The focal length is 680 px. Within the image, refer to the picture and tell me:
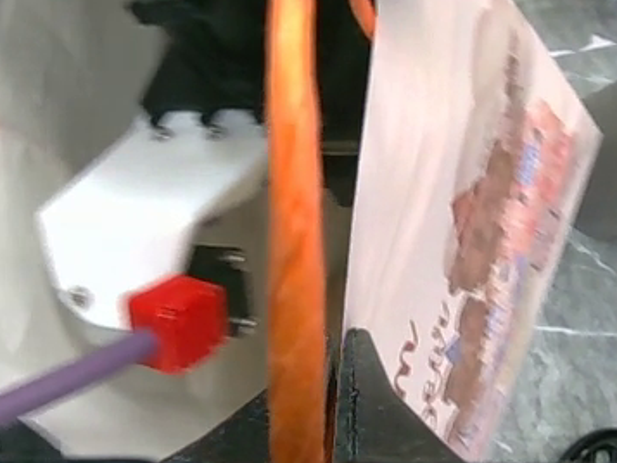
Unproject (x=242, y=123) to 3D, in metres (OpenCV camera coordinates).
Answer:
(-0.019, -0.032, 0.209)

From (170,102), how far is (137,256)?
0.201ft

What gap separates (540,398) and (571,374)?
29 mm

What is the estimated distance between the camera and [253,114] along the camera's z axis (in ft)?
0.687

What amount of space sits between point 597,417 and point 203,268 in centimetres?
37.4

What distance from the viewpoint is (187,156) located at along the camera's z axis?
203mm

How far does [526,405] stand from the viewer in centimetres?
44.4

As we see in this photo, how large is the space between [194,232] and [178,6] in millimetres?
62

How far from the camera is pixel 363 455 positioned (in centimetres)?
7.9

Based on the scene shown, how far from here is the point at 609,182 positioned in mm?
410

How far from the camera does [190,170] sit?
19.8 cm

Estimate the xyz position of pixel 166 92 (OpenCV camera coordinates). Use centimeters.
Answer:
(-4.5, -4.4, 22.2)

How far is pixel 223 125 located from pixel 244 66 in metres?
0.019

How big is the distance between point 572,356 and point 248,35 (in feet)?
1.177

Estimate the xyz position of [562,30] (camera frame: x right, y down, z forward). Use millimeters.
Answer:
(184, -146, 484)

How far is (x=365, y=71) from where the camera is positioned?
196 millimetres

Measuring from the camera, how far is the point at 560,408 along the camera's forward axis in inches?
17.67

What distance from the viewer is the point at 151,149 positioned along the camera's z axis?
211mm
